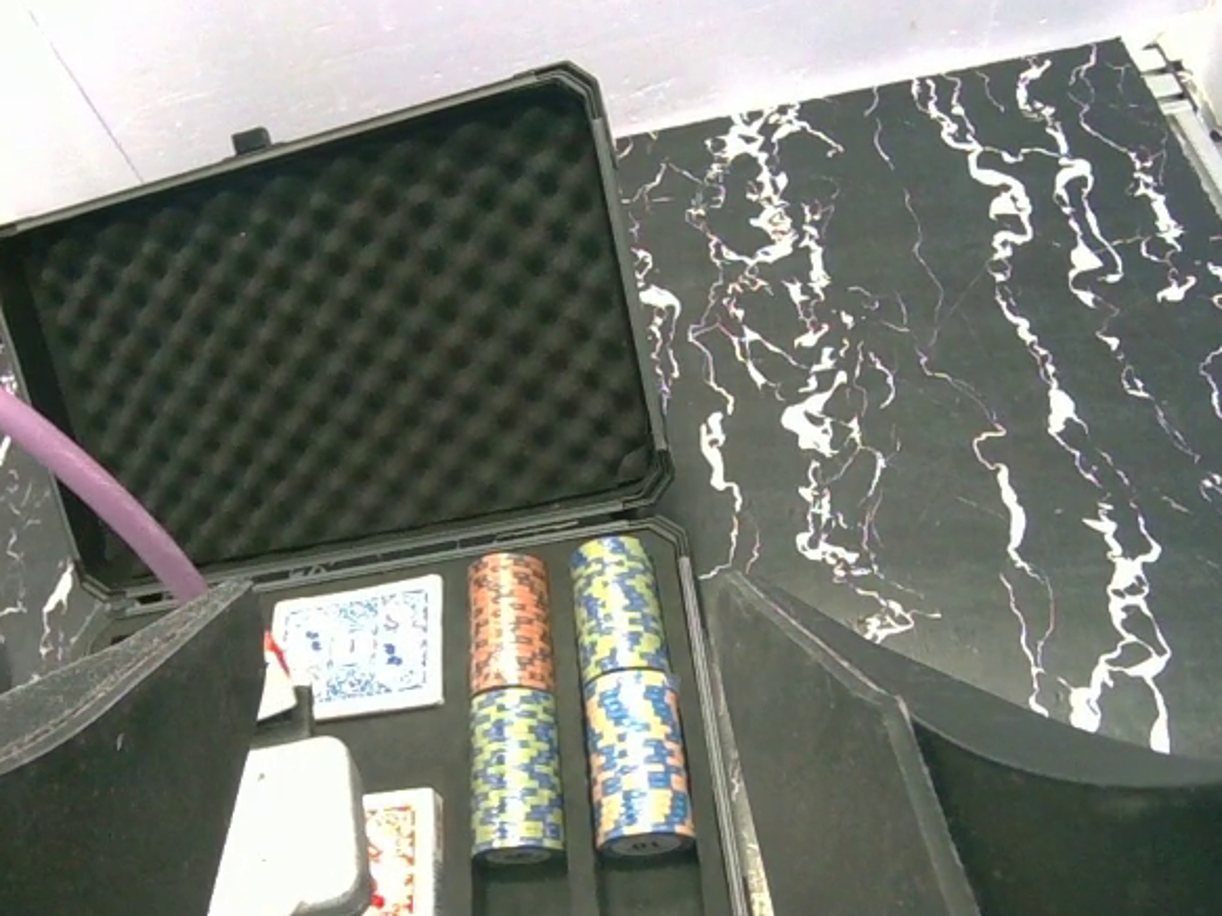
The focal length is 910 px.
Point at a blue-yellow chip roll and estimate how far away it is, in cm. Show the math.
Pixel: (516, 776)
Edge pixels: (515, 688), (519, 862)
Apparent size = √((519 - 515)² + (862 - 688)²) = 174 px
Physical size ≈ 7.0 cm
Distance from the camera = focal length · physical size / apparent size = 910 · 7.0 / 174 = 36.6 cm
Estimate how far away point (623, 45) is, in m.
0.645
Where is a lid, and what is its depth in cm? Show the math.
Pixel: (319, 330)
Edge pixels: (280, 148), (393, 551)
Apparent size = √((393 - 280)² + (551 - 148)²) = 419 px
Physical size ≈ 20.9 cm
Distance from the camera = focal length · physical size / apparent size = 910 · 20.9 / 419 = 45.4 cm
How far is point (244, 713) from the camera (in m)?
0.136
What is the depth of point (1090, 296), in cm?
50.1
